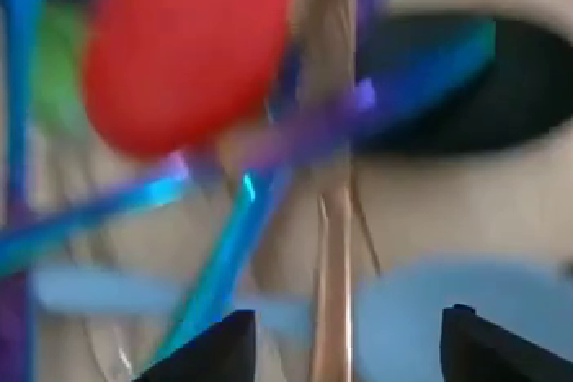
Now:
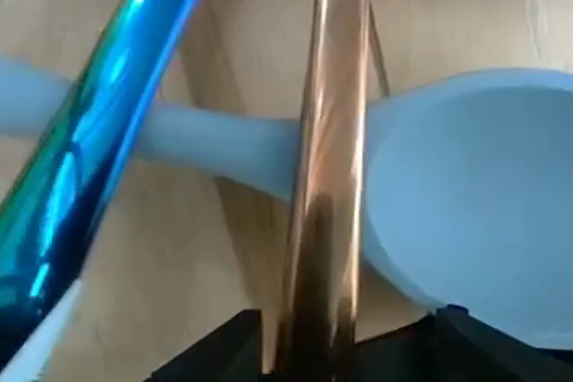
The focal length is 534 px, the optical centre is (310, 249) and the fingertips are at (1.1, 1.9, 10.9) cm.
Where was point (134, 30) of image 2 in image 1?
[220, 261]
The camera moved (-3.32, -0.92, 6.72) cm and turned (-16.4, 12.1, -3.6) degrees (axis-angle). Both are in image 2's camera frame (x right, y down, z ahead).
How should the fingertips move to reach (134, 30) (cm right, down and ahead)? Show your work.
In image 1: (220, 261)
Lens distortion: small
Corrected for the turn = (220, 261) rotated by (16.4, -12.1, 3.6) degrees = (96, 90)
Parallax in y = 90 − 30 = 60 px
Pixels from centre = 90 − 249 = -159 px
Depth = (focal length × move down − pixels from centre × move ahead) ÷ parallax = (534 × (-0.92) − (-159) × 6.72) ÷ 60 = (-491.28 − (-1068.48)) ÷ 60 = 577.2 ÷ 60 = 9.6 cm
Right of the camera = (x − centre x) × depth ÷ focal length = (134 − 310) × 9.6 ÷ 534 = -3.2 cm
Down from the camera = (y − centre y) × depth ÷ focal length = (30 − 249) × 9.6 ÷ 534 = -3.9 cm
Offset = (right, down, depth) − fingertips = (-3.2, -3.9, 9.6) − (1.1, 1.9, 10.9) = (-4.3, -5.8, -1.3) cm
Would the fingertips close on that exact spot? no
